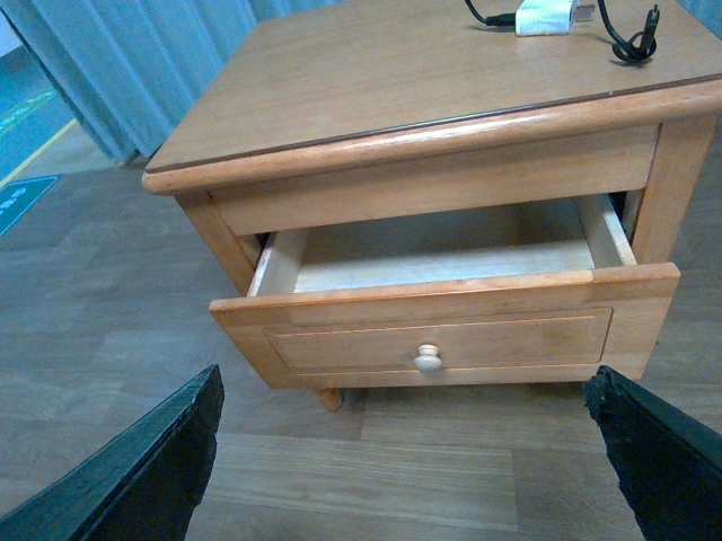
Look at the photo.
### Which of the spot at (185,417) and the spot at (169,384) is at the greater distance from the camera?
The spot at (169,384) is further.

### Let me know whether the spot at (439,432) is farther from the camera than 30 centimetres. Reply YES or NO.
YES

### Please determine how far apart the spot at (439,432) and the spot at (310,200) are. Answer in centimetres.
They're about 43.6 centimetres apart.

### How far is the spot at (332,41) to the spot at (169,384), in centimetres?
Just about 68.6 centimetres.

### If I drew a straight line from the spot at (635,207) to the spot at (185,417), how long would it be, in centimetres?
Roughly 40.6 centimetres in a straight line.

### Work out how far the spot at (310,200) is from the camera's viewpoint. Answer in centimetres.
Roughly 40.8 centimetres.

